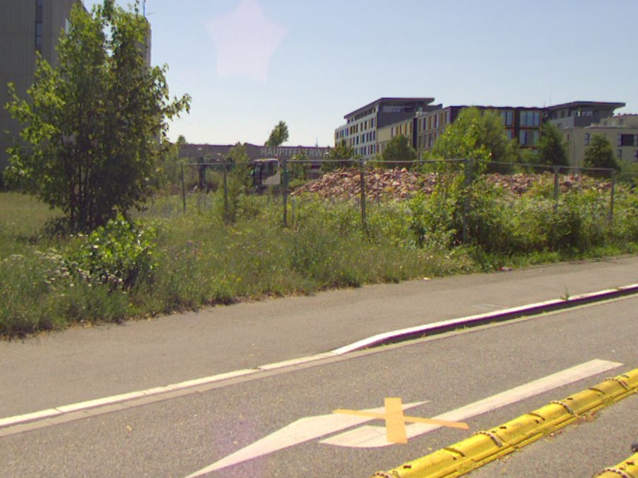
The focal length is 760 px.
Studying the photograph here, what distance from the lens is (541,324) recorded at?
928 centimetres

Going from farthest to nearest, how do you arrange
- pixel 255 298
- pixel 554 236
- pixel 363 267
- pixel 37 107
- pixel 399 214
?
pixel 399 214
pixel 554 236
pixel 37 107
pixel 363 267
pixel 255 298

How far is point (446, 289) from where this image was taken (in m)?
11.4

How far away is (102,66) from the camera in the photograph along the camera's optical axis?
54.8 feet

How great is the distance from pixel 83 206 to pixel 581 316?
1032 centimetres

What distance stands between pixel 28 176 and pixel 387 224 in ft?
25.8

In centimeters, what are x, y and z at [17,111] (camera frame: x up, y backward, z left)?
(269, -1570, 658)

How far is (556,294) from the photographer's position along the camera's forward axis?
1137cm

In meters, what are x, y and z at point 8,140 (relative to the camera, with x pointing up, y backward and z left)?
(2.05, -15.50, 6.71)

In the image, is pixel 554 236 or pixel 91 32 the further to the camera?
pixel 554 236

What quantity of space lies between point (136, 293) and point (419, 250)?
21.0ft

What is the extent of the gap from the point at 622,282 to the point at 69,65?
1176cm

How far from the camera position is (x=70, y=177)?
51.7 ft

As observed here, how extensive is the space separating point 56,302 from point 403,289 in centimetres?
533

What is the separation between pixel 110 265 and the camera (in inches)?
348

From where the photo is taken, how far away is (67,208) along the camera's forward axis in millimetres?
16663

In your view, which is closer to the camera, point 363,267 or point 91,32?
point 363,267

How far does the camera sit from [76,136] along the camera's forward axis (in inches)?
601

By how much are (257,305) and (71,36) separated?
31.0 ft

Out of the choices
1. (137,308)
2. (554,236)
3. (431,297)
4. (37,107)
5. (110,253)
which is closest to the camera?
(137,308)

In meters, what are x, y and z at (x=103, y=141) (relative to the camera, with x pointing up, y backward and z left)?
(2.00, -15.76, 4.63)

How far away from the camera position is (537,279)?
42.7 feet
